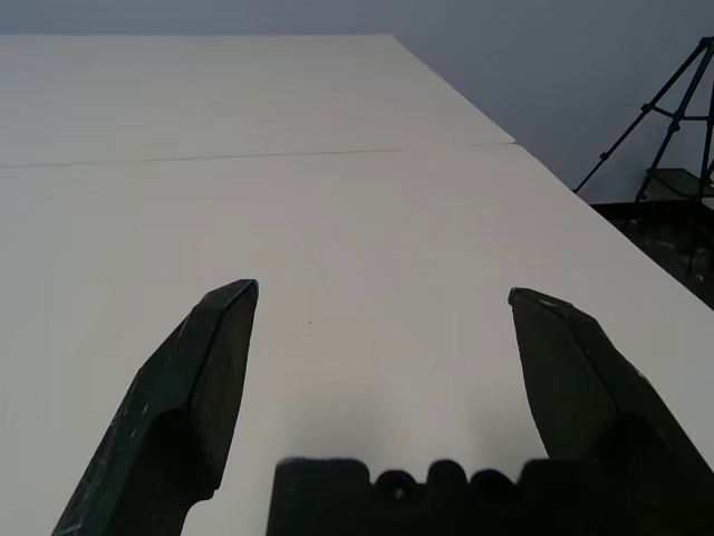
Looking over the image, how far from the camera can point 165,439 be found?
7.1 centimetres

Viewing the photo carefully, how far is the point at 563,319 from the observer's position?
0.319ft

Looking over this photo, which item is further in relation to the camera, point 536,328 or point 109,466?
point 536,328

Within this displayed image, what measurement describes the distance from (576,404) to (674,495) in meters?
0.023

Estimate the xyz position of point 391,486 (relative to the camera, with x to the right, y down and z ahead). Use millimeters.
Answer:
(6, 31, 61)

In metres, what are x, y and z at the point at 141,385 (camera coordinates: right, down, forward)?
(-0.036, 0.021, 0.076)

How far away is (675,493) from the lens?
66mm

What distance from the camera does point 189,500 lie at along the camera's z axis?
0.258 feet

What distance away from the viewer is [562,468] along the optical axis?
62 mm

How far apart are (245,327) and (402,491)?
59 millimetres

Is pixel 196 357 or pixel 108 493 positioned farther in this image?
pixel 196 357

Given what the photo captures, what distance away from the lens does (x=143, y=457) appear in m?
0.065

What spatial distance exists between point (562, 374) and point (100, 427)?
17.3 centimetres

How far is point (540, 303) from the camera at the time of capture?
0.354ft

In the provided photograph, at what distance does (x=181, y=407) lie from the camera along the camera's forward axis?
7.1cm

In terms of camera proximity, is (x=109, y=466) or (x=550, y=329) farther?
(x=550, y=329)

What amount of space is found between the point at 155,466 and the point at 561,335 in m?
0.083

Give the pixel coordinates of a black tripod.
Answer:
(674, 123)
